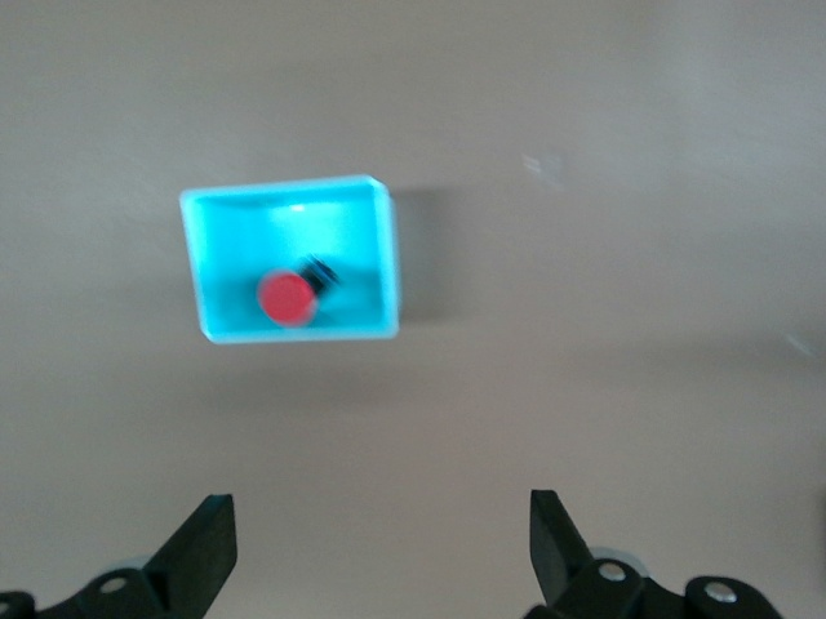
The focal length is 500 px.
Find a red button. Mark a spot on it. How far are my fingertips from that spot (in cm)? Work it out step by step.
Where the fingertips would meet: at (385, 504), depth: about 16.4 cm
Red button: at (288, 302), depth: about 35.2 cm
Ahead = object depth - fingertip depth = 35.2 - 16.4 = 18.8 cm
Right of the fingertips: about -8.0 cm
Down from the fingertips: about -7.1 cm
Total distance = sqrt(ahead^2 + right^2 + down^2) = sqrt(18.8^2 + (-8.0)^2 + (-7.1)^2) = 21.6 cm
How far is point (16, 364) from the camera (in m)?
0.473
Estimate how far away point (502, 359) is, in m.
0.421
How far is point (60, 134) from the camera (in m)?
0.422
